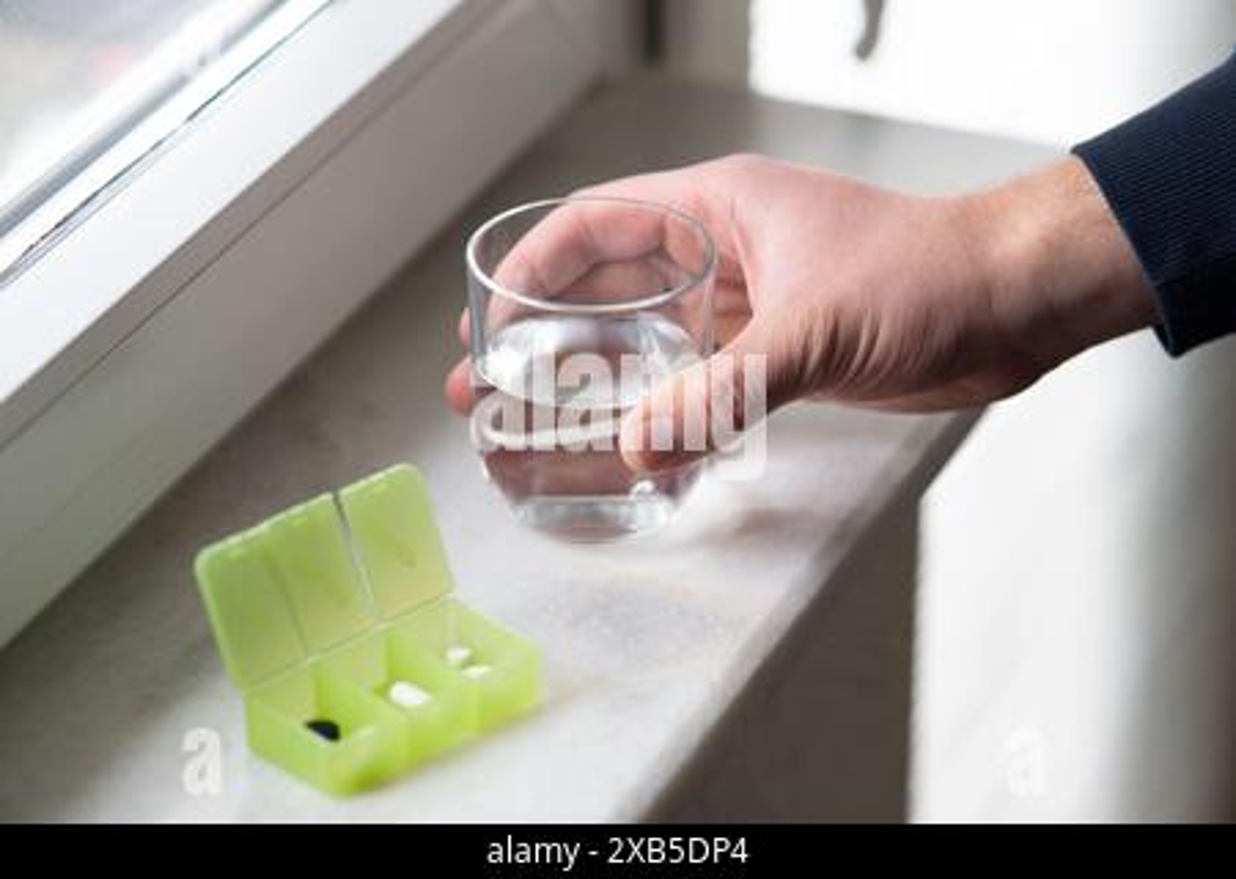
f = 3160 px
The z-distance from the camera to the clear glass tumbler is 92 cm.
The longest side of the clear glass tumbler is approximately 10 cm.
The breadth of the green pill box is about 8 cm.
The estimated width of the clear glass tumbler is 7 cm.
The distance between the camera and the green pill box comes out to 86 cm.
